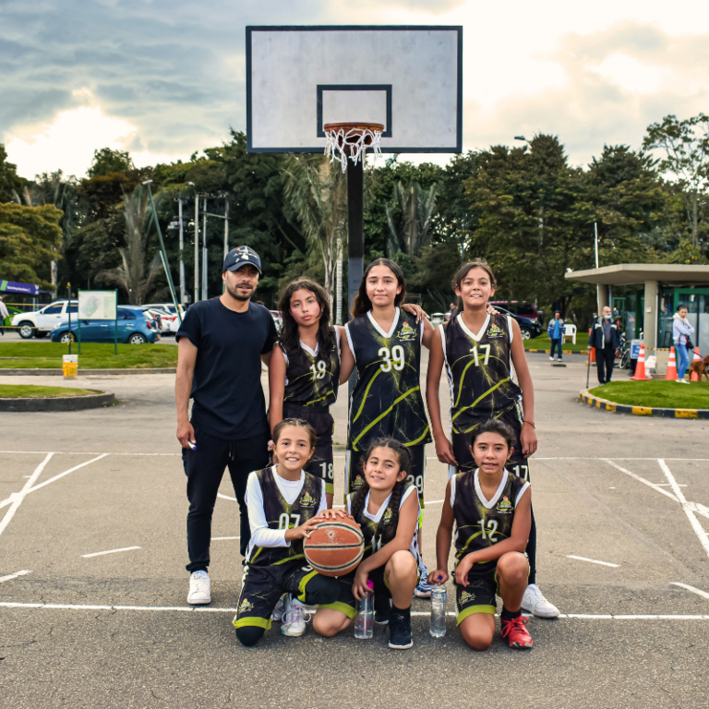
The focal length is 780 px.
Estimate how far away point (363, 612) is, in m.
3.98
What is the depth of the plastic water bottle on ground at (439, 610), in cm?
397.9
